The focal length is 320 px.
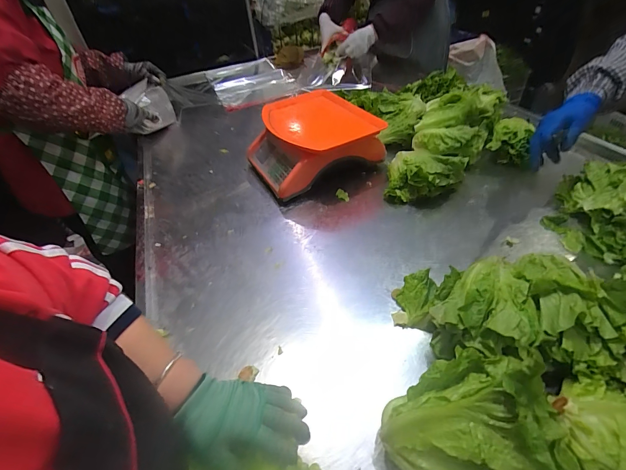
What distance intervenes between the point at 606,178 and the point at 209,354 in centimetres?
78.4

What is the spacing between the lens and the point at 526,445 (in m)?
0.290

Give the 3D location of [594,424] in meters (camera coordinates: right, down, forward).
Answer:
(0.294, 0.197, 0.338)

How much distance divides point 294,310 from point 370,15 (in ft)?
4.531

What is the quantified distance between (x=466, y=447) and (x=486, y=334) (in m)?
0.147

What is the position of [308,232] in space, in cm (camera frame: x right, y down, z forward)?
(-1.0, -0.6, 69.5)

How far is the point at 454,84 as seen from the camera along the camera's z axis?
964 mm

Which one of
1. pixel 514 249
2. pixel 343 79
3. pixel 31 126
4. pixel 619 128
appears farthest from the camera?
pixel 619 128

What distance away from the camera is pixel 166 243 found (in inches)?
27.85

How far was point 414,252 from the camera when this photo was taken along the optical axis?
2.073ft

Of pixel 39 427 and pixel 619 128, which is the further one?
pixel 619 128

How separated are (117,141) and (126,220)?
259 millimetres

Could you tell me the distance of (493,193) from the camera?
2.456 feet

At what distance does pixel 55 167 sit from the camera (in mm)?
875

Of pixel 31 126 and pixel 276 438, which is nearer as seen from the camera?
pixel 276 438

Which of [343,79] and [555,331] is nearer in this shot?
[555,331]

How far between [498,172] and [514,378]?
25.09 inches

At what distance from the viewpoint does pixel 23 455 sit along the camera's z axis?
0.174 meters

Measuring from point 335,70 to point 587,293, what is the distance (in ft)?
3.890

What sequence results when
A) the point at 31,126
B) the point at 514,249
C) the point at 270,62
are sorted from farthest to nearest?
1. the point at 270,62
2. the point at 31,126
3. the point at 514,249

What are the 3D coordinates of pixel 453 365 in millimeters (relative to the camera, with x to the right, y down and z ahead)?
(161, 150, 371)

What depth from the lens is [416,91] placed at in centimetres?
101.0

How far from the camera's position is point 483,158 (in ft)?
2.683
